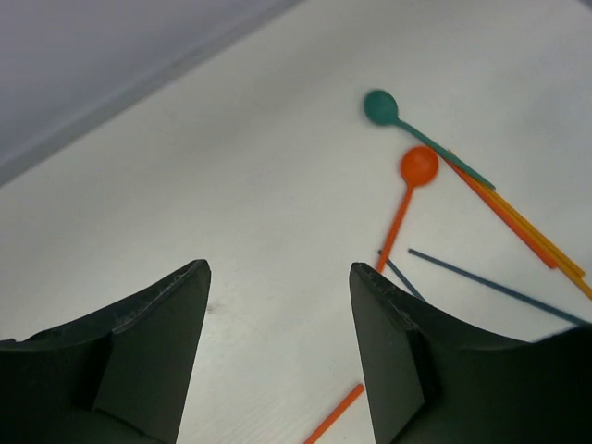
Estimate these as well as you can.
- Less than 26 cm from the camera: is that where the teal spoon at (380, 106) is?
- no
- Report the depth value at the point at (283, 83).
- about 43.6 cm
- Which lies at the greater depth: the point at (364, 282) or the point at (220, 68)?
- the point at (220, 68)
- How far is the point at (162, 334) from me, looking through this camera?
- about 9.9 cm
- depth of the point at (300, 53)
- about 44.9 cm
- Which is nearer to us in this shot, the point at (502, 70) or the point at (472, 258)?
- the point at (472, 258)
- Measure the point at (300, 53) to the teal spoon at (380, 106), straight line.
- about 12.7 cm
